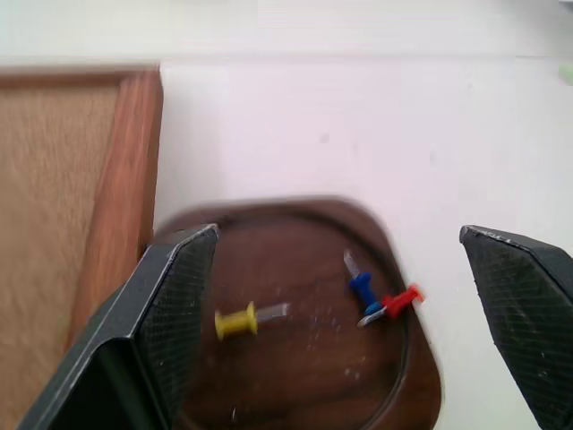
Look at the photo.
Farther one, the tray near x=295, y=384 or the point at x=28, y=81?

point at x=28, y=81

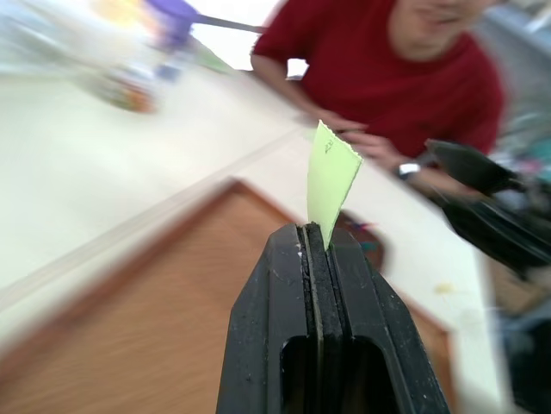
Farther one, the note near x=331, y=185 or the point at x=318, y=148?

point at x=318, y=148

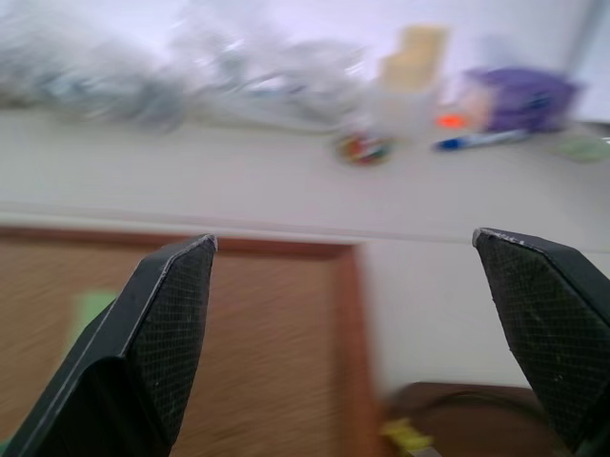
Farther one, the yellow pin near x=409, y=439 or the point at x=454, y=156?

point at x=454, y=156

